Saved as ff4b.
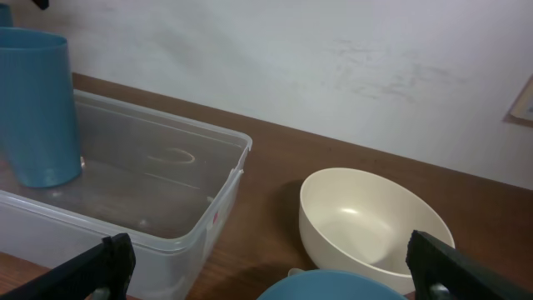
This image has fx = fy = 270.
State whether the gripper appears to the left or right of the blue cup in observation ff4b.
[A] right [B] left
A

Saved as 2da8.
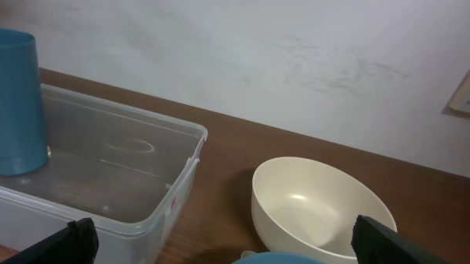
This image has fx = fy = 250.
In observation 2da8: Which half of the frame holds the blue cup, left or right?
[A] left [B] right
A

